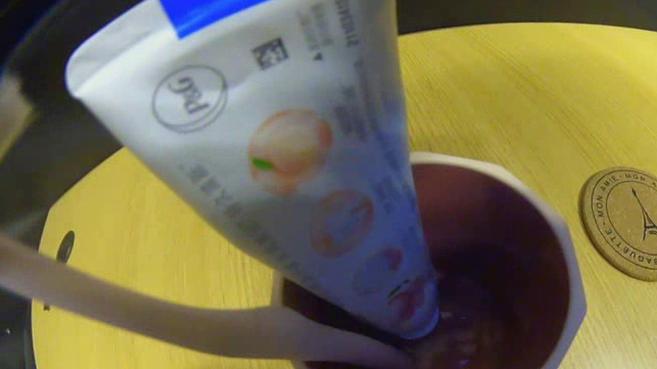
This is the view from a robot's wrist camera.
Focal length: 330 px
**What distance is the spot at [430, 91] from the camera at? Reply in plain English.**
Around 10.5 in.

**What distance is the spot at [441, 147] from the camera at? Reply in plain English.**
Around 8.7 in.

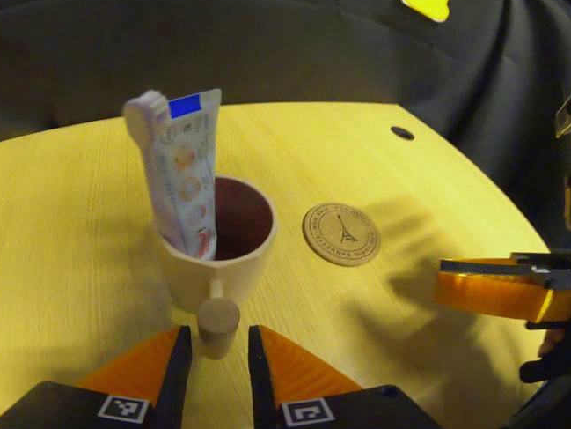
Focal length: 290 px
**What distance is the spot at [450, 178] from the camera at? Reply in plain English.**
Around 18.4 in.

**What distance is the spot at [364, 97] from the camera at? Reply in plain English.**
Around 22.8 in.

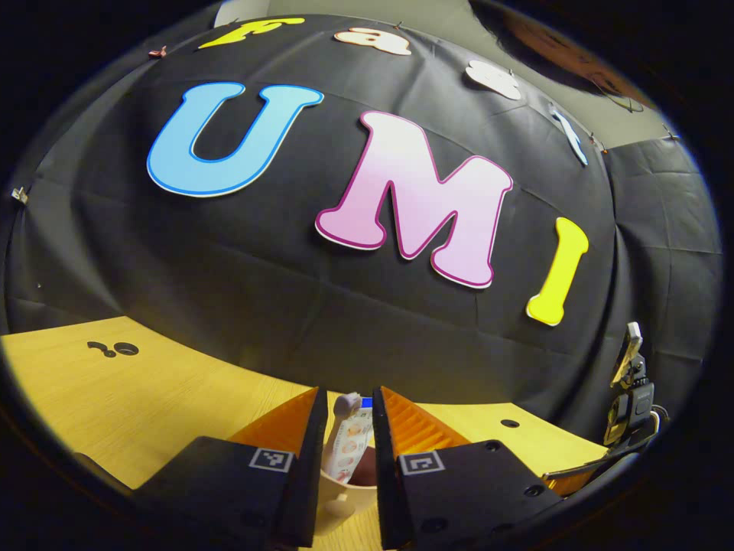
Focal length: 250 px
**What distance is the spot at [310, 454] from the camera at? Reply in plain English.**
Around 2.4 in.

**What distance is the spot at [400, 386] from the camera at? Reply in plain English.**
Around 17.7 in.

